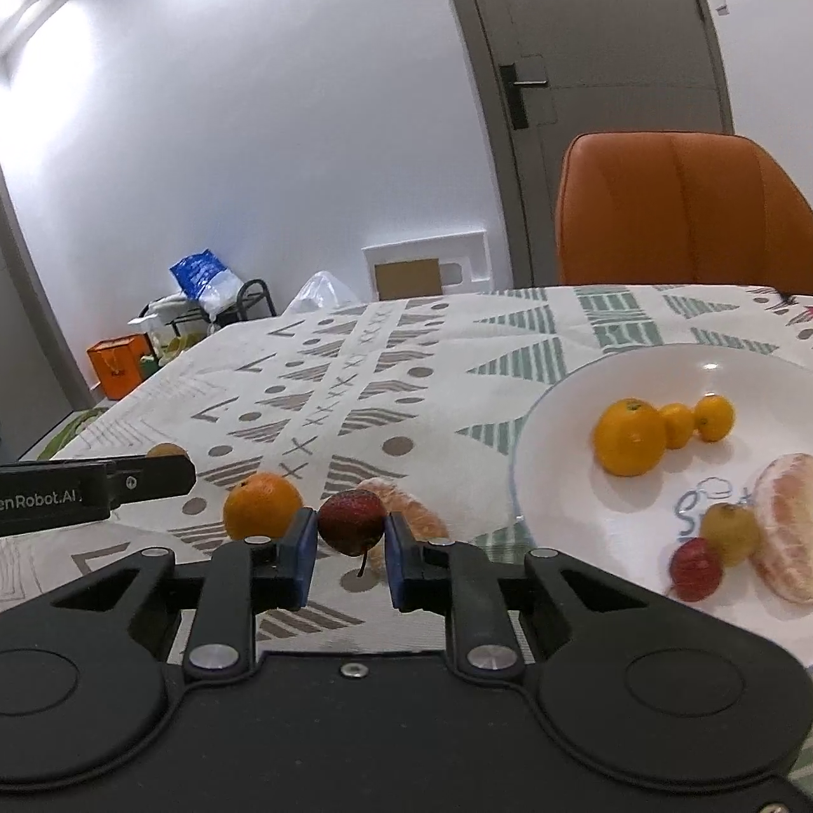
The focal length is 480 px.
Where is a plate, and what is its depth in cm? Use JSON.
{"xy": [625, 527], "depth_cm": 18.2}
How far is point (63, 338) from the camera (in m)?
2.38
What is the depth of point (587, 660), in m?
0.05
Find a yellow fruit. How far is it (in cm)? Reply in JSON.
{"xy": [713, 412], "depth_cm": 19.5}
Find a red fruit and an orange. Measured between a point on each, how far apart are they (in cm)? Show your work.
Red fruit: at (695, 567), depth ≈ 13.3 cm
Orange: at (264, 501), depth ≈ 22.8 cm
Difference in the image plane ≈ 16.9 cm
Depth difference = 22.8 - 13.3 = 9.5 cm
Straight-line distance = √(difference in the image plane² + depth difference²) = √(16.9² + 9.5²) = 19.4 cm
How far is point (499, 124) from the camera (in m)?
1.31
